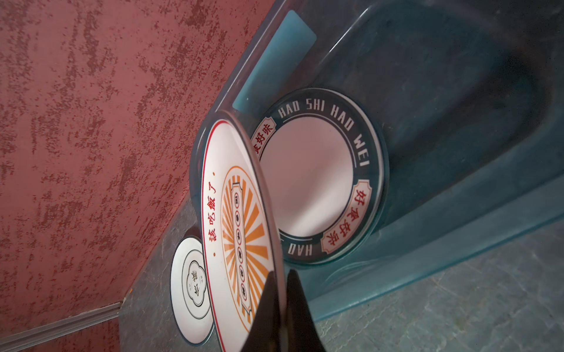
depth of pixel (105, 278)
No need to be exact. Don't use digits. fifty-nine centimetres
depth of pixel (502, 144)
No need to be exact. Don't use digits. fifteen centimetres
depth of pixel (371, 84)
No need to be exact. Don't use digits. twenty-two centimetres
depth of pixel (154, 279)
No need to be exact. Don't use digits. fifty-four centimetres
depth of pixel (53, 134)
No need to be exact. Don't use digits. twenty-eight centimetres
